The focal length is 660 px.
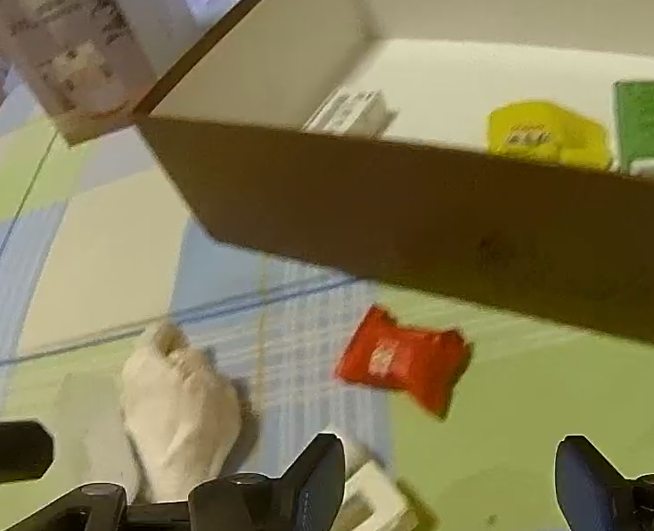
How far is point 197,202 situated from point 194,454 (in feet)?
0.555

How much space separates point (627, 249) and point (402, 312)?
0.482ft

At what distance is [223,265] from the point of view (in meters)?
0.449

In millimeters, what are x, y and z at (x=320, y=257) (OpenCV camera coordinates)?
(-4, -5, 402)

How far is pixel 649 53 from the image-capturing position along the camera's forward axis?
1.410 ft

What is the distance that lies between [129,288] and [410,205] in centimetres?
24.7

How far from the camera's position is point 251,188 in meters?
0.376

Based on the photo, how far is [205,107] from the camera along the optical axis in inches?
17.04

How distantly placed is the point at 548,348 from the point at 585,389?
0.031m

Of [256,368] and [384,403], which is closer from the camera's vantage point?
[384,403]

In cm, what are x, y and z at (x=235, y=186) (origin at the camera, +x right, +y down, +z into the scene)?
(-5.4, -4.6, 38.5)

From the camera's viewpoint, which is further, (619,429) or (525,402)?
(525,402)

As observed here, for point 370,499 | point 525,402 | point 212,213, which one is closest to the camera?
point 370,499

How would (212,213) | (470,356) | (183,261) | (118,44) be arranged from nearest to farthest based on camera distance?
1. (470,356)
2. (212,213)
3. (183,261)
4. (118,44)

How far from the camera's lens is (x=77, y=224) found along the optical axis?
548 millimetres

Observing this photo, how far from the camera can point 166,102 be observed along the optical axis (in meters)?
0.405

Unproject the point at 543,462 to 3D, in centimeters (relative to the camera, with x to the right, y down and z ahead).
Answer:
(9.8, 9.1, 28.6)

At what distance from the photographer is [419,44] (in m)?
0.539

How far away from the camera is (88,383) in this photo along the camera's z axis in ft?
1.399

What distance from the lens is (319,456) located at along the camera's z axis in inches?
4.85

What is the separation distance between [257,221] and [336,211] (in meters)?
0.075

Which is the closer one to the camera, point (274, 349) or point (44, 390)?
point (274, 349)

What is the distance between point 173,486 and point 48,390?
16.1cm
